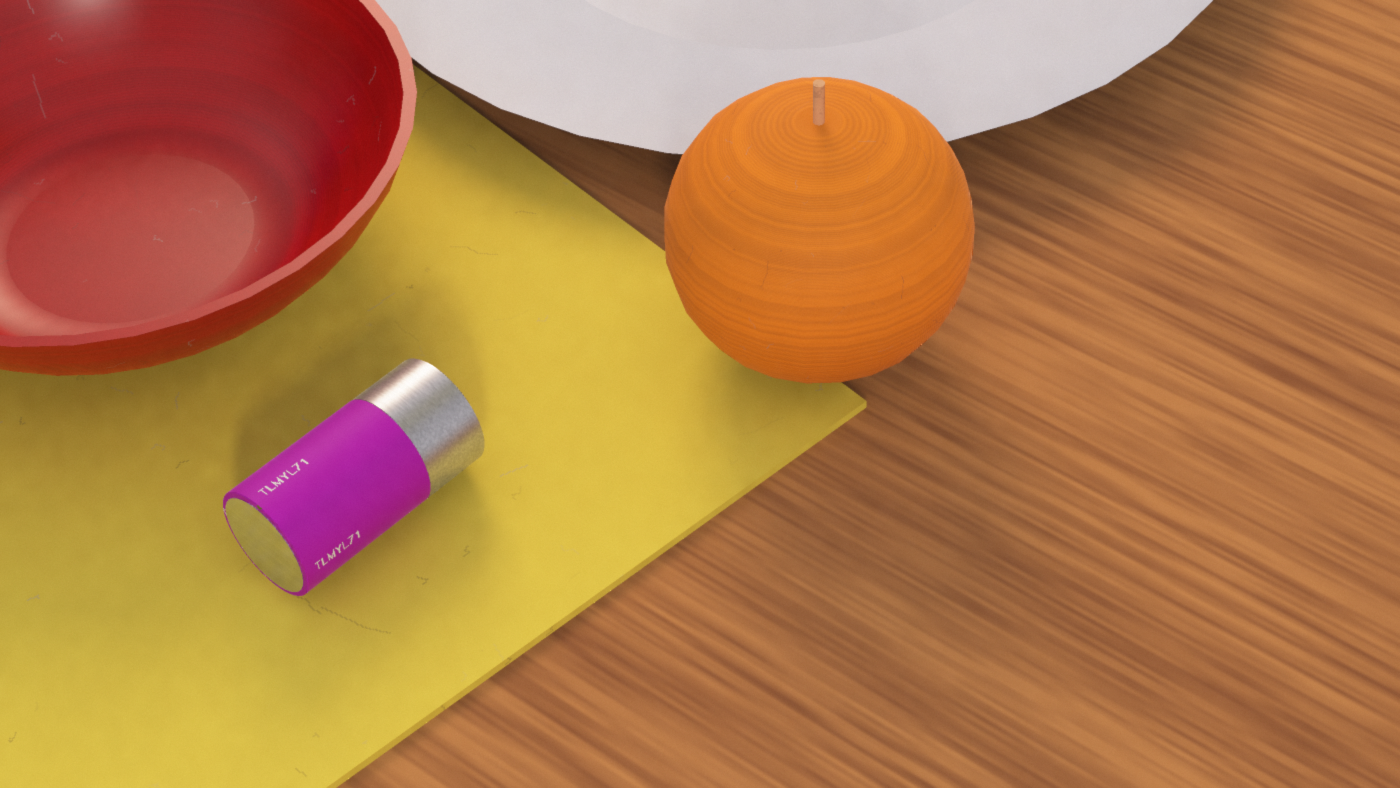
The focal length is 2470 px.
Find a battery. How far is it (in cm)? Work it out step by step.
Location: (354, 476)
Opposite edges: (248, 557), (463, 395)
Span in the image = √((463 - 248)² + (557 - 395)²) = 269 px
Real span ≈ 5.5 cm
Depth = focal length · real span / span in the image = 2470 · 5.5 / 269 = 50.5 cm
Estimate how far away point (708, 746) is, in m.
0.48
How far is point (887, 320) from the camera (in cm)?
51.0
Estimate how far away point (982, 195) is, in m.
0.59
